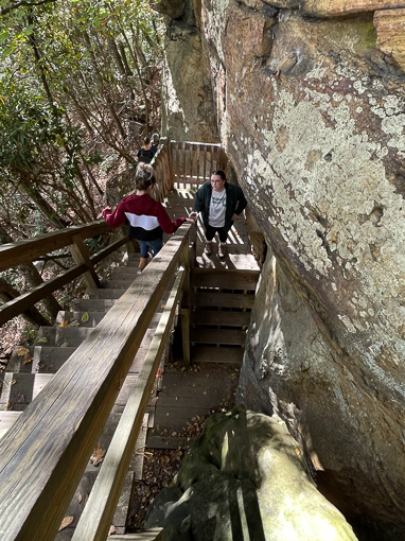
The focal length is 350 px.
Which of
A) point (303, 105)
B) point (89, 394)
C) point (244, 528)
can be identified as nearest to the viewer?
point (89, 394)

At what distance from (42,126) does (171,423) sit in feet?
18.6

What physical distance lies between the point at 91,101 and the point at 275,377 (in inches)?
410

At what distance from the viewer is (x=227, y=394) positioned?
6.14 metres

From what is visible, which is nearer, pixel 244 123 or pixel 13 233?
pixel 244 123

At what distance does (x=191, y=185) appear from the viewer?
8.14 m

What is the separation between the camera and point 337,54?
2436 millimetres

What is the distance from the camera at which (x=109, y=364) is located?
138cm

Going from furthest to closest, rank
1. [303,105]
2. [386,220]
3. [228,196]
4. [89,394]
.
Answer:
[228,196]
[303,105]
[386,220]
[89,394]

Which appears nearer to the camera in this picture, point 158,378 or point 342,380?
point 342,380

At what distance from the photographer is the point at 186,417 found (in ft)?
19.2

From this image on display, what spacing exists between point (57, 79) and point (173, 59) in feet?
10.8

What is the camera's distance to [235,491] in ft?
11.8

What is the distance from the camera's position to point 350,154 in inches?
93.5

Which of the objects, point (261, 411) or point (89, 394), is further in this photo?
point (261, 411)

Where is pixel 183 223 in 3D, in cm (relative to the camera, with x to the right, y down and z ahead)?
(-23, -63, 454)

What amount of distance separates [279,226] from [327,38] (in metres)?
1.59

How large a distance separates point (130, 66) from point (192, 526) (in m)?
15.4

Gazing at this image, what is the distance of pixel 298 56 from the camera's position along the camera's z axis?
8.92 ft

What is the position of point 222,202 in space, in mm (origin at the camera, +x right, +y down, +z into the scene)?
(295, -1018, 5026)

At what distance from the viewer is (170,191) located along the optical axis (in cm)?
785

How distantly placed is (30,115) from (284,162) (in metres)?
5.47

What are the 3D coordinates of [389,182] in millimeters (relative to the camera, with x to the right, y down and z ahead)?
(1228, -577, 2190)
